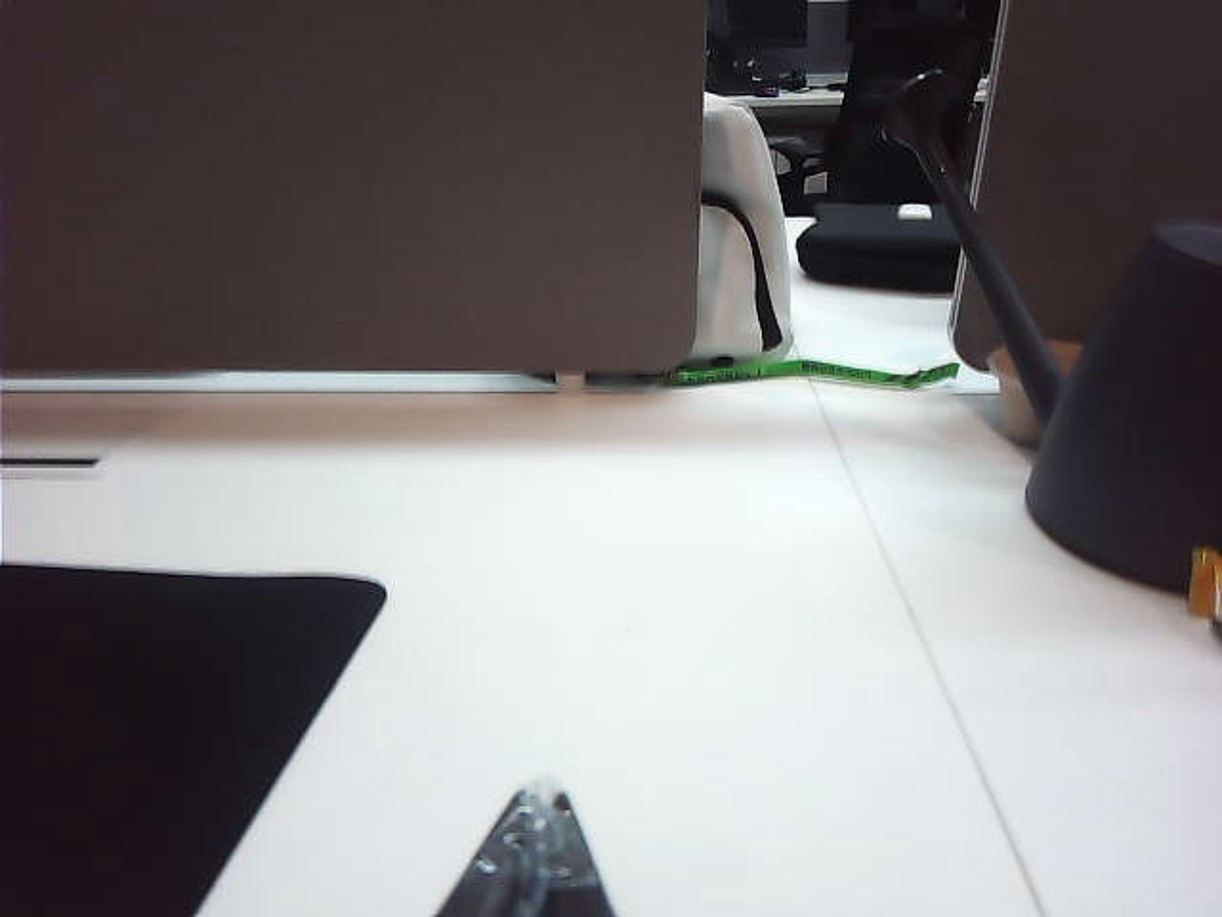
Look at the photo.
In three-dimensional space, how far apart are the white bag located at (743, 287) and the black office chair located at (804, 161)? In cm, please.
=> around 308.7 cm
